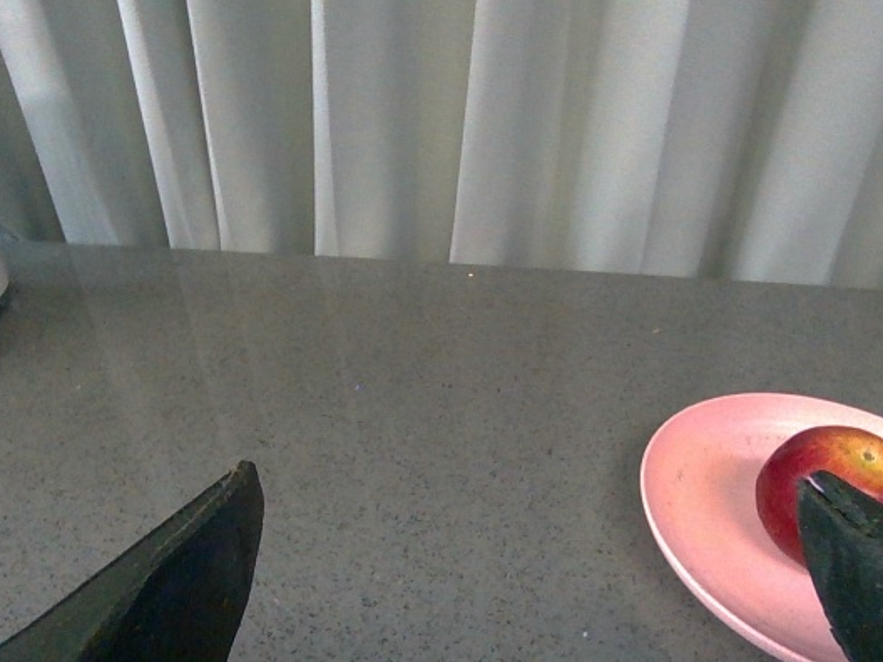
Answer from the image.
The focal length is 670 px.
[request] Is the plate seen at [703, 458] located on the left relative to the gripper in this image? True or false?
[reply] False.
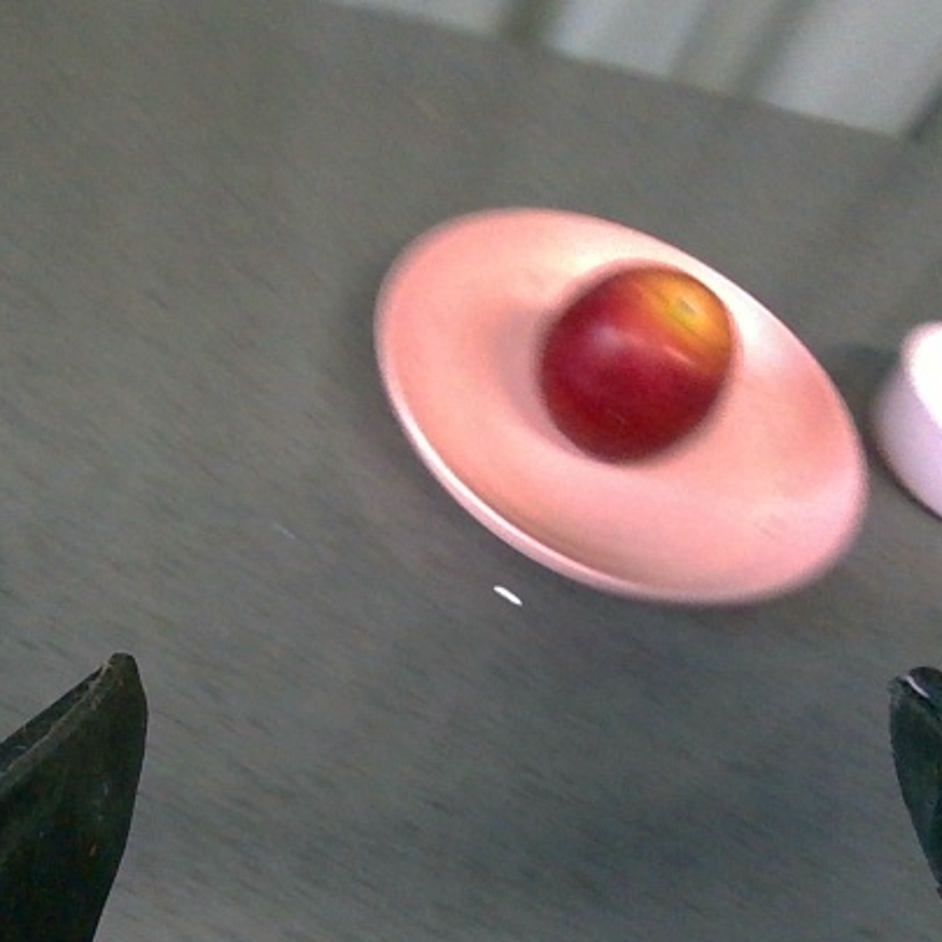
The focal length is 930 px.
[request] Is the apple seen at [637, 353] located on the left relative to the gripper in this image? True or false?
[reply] False.
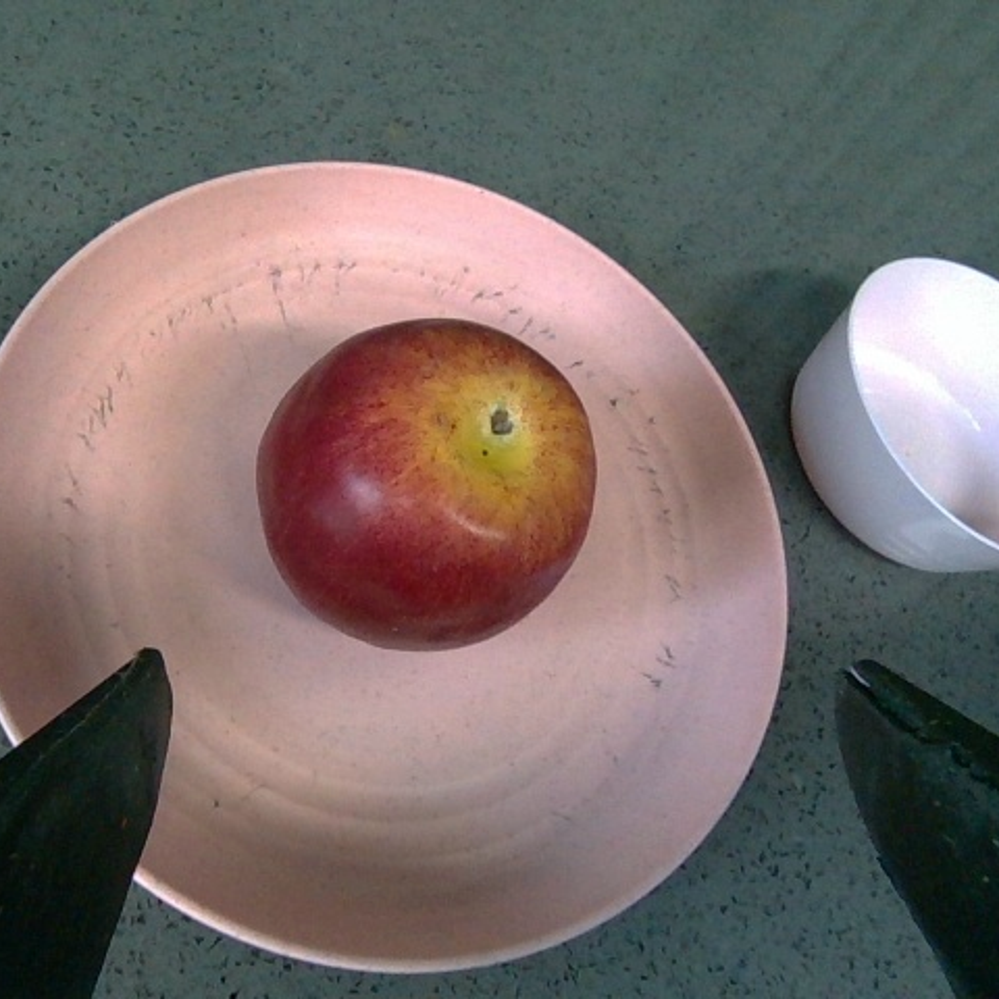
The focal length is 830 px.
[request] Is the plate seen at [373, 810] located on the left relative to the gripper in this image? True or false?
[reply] True.
